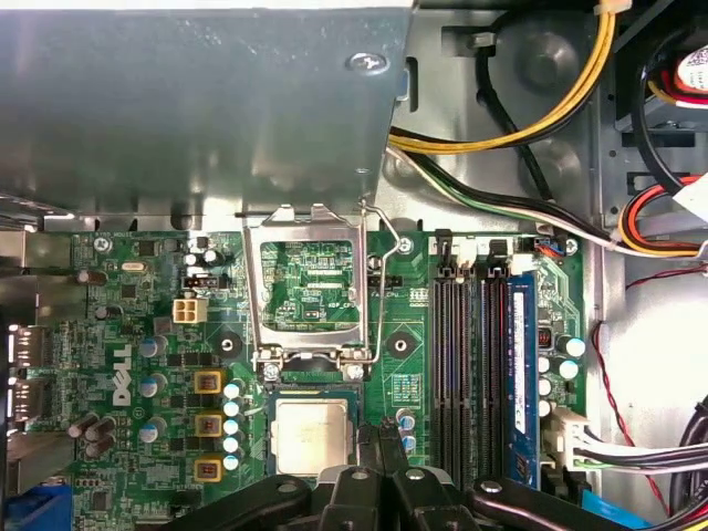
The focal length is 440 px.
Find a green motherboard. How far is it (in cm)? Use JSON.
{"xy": [134, 333], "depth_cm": 19.2}
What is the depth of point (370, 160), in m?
0.116
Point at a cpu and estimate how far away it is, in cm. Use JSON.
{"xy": [312, 435], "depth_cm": 18.4}
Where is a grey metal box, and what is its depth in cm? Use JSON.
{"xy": [200, 111], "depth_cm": 8.2}
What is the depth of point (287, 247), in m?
0.193
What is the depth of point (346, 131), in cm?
9.3
